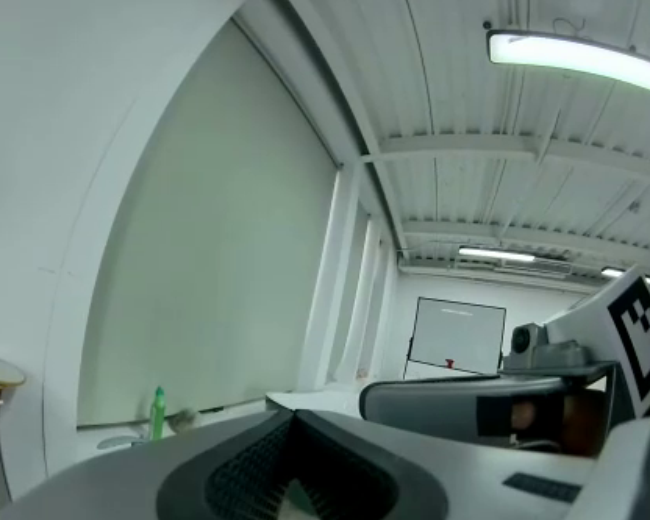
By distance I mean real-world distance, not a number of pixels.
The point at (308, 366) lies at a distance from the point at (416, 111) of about two hundred forty-four centimetres.
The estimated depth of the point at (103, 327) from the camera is fifty-nine centimetres.
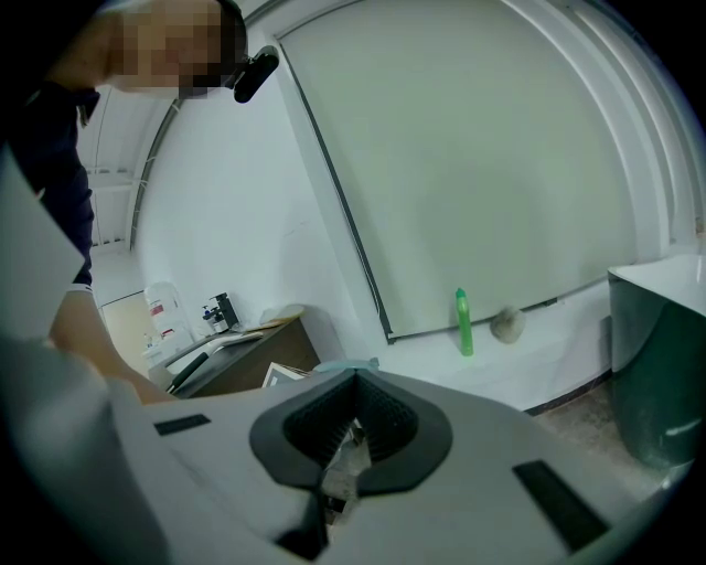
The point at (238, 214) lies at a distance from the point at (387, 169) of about sixty-one centimetres.
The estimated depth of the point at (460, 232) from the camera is fifty-four centimetres.
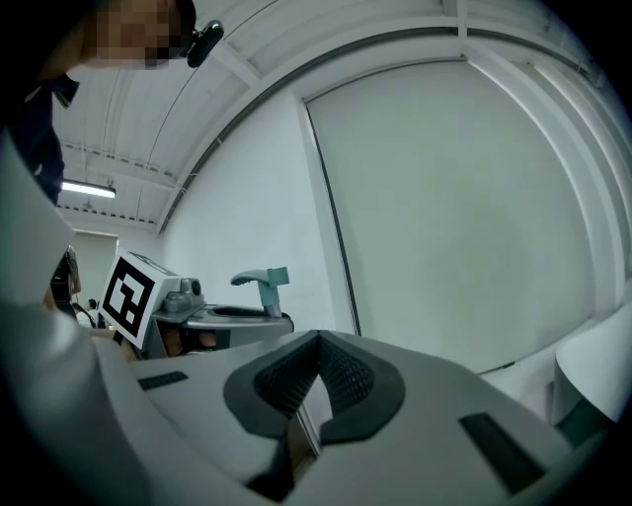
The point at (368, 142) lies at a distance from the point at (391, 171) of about twenty-five centimetres.
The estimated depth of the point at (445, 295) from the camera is fifty-two centimetres.
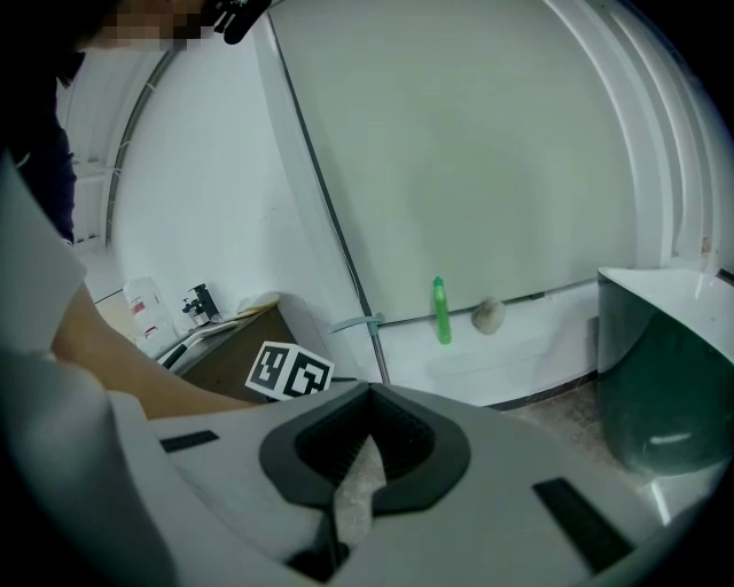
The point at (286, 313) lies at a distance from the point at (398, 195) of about fifty-nine centimetres.
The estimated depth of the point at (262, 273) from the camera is fifty-four centimetres.
